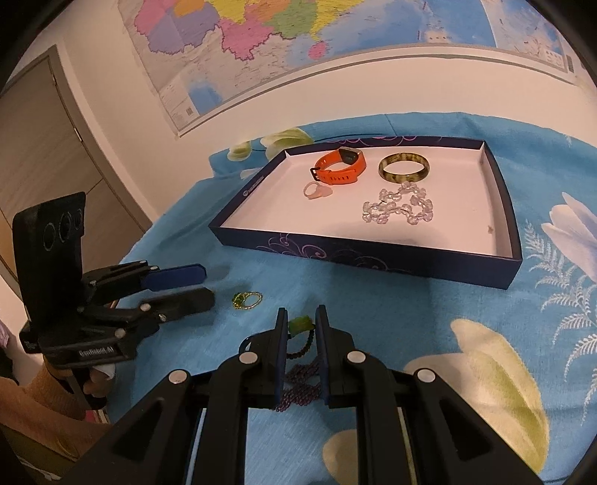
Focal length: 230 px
> Between pixel [317, 257] and the point near [301, 324], how far is it in centimeters?
About 7.8 cm.
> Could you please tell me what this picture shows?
A gripper is working over a blue flowered cloth, near a shallow tray that holds a watch-like orange band and several pieces of jewelry.
> Measured from the camera, is pixel [317, 257] farther than the point near [301, 324]?
yep
> dist the blue flowered cloth near [410, 310] to pixel [158, 143] in centimeters?
I'd say 89.1 cm.
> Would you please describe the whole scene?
A shallow dark-edged box with a white inside sits on a blue cloth with large flowers, holding an orange band, a patterned bangle, a clear beaded item and a small pink ring-like item. In front of it are a green and gold ring-like item and a dark beaded item at the black jaws of a gripper, while another gripper is held in a hand at the left. A colorful map hangs on the wall behind, and a door is visible at the left.
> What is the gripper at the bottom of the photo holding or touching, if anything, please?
A dark beaded item with a green piece
